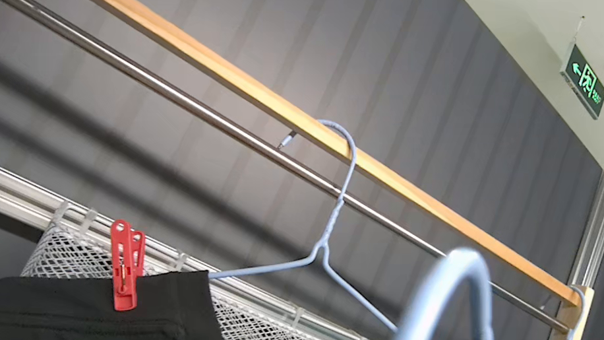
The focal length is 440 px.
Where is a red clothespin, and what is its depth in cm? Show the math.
Position in the image: (124, 239)
Edges: (126, 310), (129, 223)
Size in the image = √((129 − 126)² + (310 − 223)²) = 87 px
Physical size ≈ 5.3 cm
Distance from the camera = focal length × physical size ÷ size in the image = 440 × 5.3 ÷ 87 = 26.8 cm
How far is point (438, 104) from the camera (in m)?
0.625
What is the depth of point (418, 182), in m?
0.620
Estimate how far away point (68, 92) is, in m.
0.396
